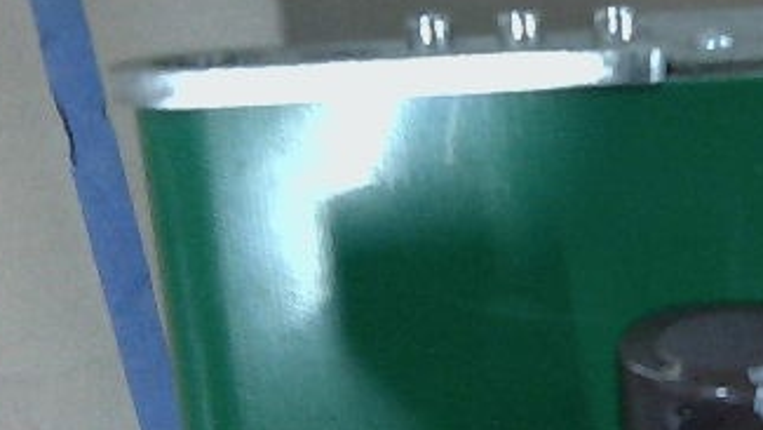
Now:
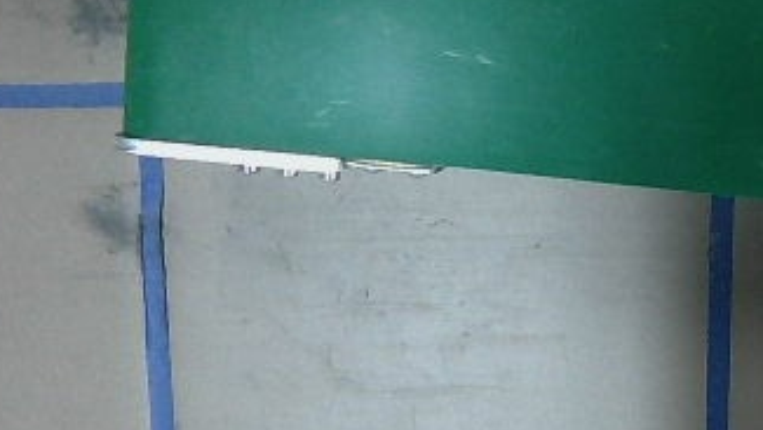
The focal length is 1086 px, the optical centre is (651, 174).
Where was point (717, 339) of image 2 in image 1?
out of view
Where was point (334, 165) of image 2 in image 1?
out of view
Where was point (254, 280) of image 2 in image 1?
out of view
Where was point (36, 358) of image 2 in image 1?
out of view
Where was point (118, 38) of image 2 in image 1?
out of view
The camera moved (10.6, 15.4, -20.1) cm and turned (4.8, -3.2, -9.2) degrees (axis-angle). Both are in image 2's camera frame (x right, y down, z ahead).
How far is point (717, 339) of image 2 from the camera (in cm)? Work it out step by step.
Same point in image 1: out of view, so can't triangulate
Depth ≈ 47.2 cm
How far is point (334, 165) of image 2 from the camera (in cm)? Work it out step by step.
Same point in image 1: out of view, so can't triangulate
Depth ≈ 38.7 cm
